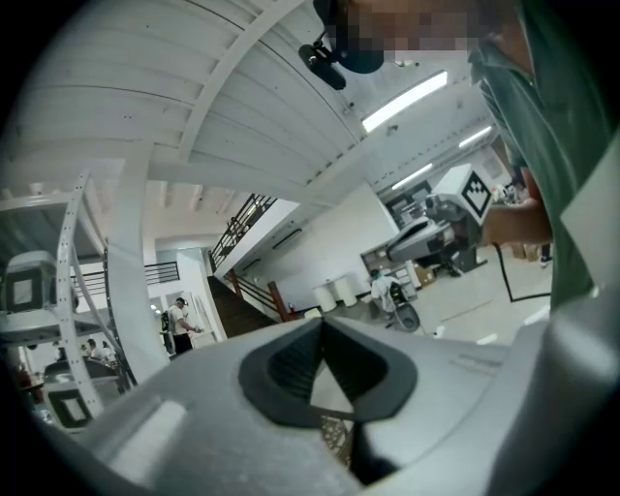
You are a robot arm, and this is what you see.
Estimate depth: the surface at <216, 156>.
1.325 meters
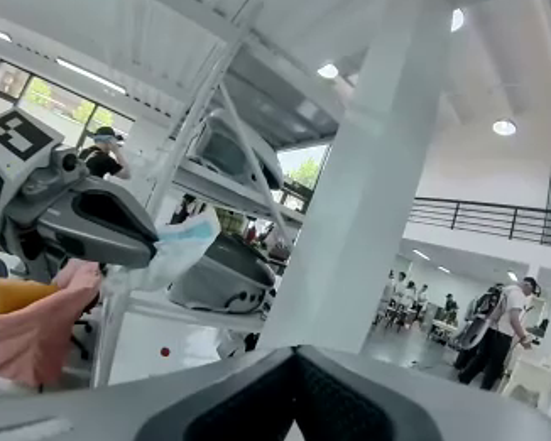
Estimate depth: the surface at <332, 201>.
0.767 meters
